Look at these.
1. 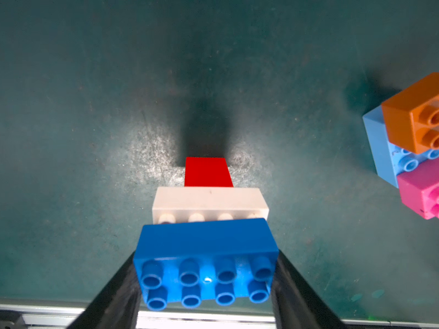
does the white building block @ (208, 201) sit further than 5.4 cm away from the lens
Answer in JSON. {"answer": true}
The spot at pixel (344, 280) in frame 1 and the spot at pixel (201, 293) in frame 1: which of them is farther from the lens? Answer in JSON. {"answer": "spot at pixel (344, 280) in frame 1"}
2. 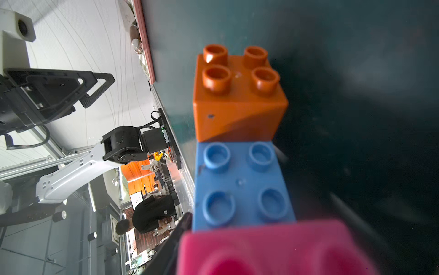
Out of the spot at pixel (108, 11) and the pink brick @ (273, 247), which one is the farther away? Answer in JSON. {"answer": "spot at pixel (108, 11)"}
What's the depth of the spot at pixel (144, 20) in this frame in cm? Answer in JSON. {"answer_cm": 35.3}
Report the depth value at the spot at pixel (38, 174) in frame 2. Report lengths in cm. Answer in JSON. {"answer_cm": 37.2}
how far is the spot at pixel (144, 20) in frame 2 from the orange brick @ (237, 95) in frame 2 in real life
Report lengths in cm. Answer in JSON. {"answer_cm": 41.8}
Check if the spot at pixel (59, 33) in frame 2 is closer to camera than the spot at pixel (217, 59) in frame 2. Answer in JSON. {"answer": false}
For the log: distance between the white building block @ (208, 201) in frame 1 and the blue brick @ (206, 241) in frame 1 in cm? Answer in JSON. {"answer_cm": 2.4}
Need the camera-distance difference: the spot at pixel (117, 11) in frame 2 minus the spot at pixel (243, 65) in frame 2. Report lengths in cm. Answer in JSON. {"answer_cm": 39.3}
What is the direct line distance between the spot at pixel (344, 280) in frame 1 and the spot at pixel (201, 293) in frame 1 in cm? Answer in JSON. {"answer_cm": 23.6}
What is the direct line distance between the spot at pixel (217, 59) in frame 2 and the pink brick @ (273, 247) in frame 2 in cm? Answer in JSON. {"answer_cm": 6.5}
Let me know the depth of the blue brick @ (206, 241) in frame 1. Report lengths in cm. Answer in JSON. {"answer_cm": 8.0}
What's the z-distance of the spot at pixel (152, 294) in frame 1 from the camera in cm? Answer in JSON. {"answer_cm": 7.8}
